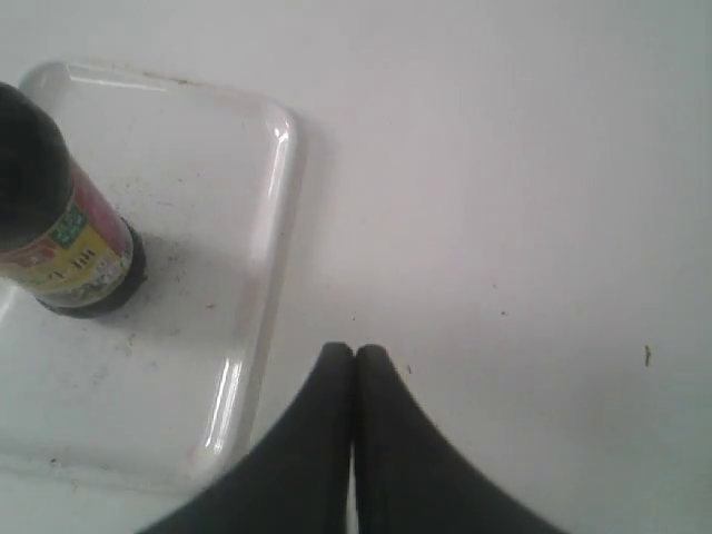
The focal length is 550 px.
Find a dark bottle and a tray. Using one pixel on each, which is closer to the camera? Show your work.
Dark bottle: at (70, 250), depth: about 25.3 cm
Tray: at (127, 399), depth: about 33.5 cm
Compare the depths: 25.3 < 33.5
Closer to the camera: dark bottle
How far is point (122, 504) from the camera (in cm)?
31.7
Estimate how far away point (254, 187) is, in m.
0.391
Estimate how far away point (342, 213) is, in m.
0.394
